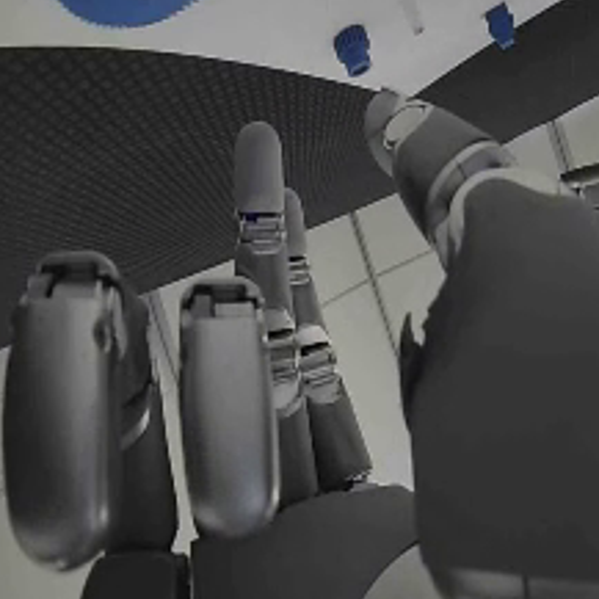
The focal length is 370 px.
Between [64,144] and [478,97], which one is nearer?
[64,144]

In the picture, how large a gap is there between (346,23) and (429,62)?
0.132 metres

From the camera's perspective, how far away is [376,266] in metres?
1.355

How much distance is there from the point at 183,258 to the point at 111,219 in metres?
0.293

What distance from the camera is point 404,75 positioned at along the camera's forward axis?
0.302 metres

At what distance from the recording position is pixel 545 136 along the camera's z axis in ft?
3.878

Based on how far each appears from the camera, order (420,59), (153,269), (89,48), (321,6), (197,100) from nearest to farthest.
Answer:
(89,48)
(321,6)
(197,100)
(420,59)
(153,269)

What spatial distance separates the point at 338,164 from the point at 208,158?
24.2cm

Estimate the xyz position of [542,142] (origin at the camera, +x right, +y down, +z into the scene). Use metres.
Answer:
(0.935, -0.499, 1.192)

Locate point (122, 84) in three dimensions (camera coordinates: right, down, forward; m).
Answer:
(-0.099, -0.090, 0.180)

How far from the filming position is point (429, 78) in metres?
0.330

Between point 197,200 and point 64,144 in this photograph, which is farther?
point 197,200

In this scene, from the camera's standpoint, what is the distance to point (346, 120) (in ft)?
1.216

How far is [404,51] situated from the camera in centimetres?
25.7

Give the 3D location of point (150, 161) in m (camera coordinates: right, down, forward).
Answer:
(-0.118, -0.083, 0.276)

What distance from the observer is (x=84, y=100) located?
0.579 ft

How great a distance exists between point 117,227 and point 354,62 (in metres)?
0.278

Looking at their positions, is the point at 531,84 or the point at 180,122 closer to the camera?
the point at 180,122

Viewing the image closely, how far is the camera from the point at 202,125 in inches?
10.44

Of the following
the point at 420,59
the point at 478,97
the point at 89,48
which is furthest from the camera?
the point at 478,97

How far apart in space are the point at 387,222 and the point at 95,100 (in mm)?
1237

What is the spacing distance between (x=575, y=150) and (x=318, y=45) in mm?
1419

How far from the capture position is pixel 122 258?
0.467 meters
